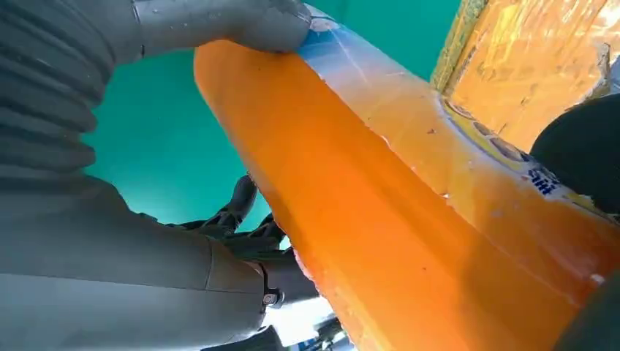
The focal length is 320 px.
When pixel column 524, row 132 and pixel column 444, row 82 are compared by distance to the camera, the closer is pixel column 444, row 82.
